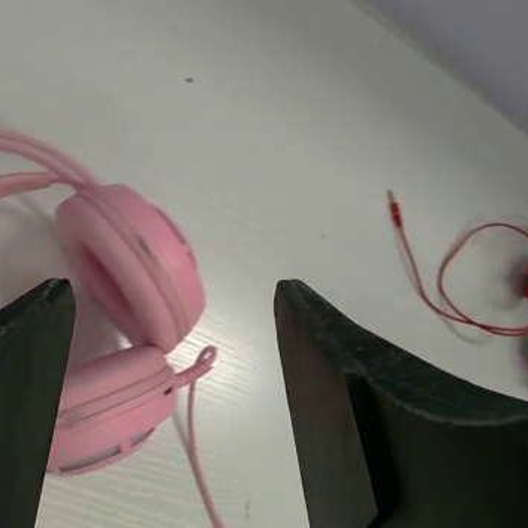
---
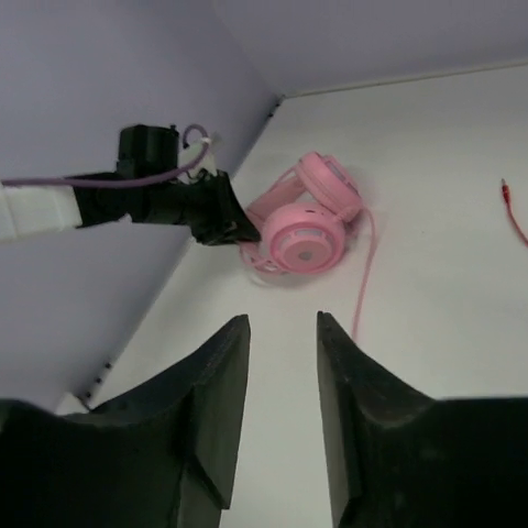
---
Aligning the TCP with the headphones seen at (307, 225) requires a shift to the right.
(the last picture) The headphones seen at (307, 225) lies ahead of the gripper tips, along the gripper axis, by 290 mm.
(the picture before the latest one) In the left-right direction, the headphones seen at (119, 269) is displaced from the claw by 33 mm left.
